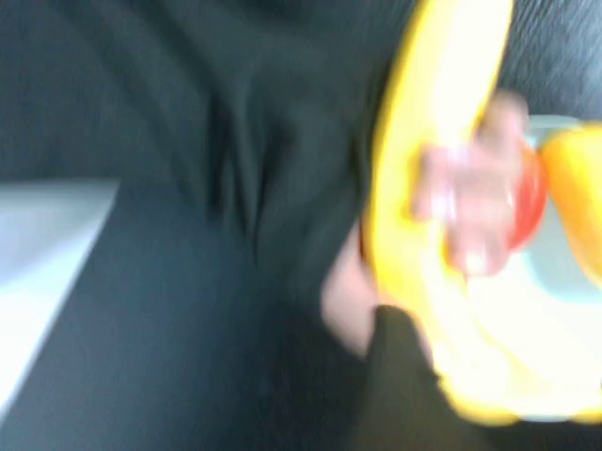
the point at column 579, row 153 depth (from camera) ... 326 mm
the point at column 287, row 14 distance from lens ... 413 mm
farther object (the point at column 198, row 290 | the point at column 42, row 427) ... the point at column 42, row 427
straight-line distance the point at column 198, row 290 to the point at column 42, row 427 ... 218 mm
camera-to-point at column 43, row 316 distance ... 522 mm
